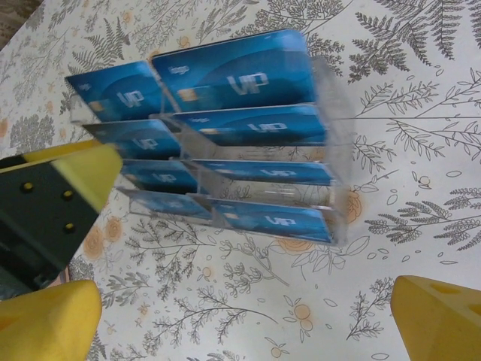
Suppose each object is pasted where the other one was. Is the large dark fern frond at 443,20 now to the left or right of the orange rose at 114,225?

Left

Gripper's trailing side when heading for the orange rose at 114,225, camera view: right or left?

Right

Is the pixel column number of the large dark fern frond at 443,20 lower than that of the image's centre column?

No

A time-of-flight sensor at the camera times light round trips. Which gives the shorter round trip: the card at 198,71 or the orange rose at 114,225?

The card

If the camera's far clipping plane were pulled steadily inward, which of the orange rose at 114,225 or the card at 198,71 would get clipped first?

The orange rose

